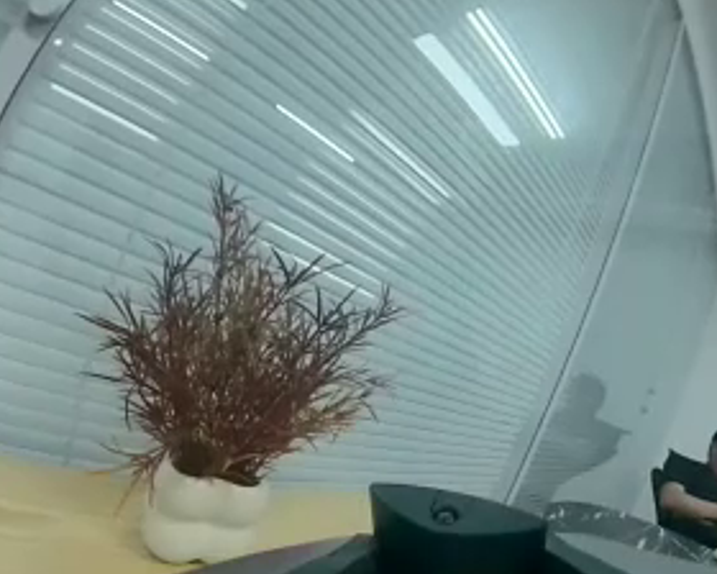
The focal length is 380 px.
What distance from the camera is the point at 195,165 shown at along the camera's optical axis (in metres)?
0.396

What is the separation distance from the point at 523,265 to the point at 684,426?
2.607m

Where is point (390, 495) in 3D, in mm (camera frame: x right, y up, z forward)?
(7, -56, 95)

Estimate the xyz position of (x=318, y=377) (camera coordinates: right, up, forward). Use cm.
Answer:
(-3.1, -6.7, 28.6)

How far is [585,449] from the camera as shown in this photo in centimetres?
110.4

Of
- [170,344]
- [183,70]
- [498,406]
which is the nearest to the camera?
[170,344]

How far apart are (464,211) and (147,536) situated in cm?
57.8

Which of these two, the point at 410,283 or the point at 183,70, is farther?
the point at 410,283

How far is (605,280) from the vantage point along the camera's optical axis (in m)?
0.906

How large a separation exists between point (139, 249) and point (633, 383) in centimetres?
164.4

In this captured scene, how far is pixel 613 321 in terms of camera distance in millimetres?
1015

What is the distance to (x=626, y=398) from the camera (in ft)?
4.100

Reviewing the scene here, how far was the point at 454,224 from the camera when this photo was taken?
597 mm

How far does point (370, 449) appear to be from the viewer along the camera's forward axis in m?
0.582

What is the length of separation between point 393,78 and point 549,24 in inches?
16.12

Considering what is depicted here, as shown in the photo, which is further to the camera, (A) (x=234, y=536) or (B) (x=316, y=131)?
(B) (x=316, y=131)

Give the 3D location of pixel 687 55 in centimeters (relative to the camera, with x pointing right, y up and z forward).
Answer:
(118.1, 96.2, 105.0)

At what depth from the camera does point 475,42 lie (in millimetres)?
549

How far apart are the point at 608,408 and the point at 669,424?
165.9 centimetres

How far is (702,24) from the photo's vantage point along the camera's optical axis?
1061 millimetres

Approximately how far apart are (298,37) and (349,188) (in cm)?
18.7

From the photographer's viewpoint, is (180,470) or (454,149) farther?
(454,149)

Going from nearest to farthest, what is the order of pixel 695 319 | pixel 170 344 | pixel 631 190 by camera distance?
1. pixel 170 344
2. pixel 631 190
3. pixel 695 319
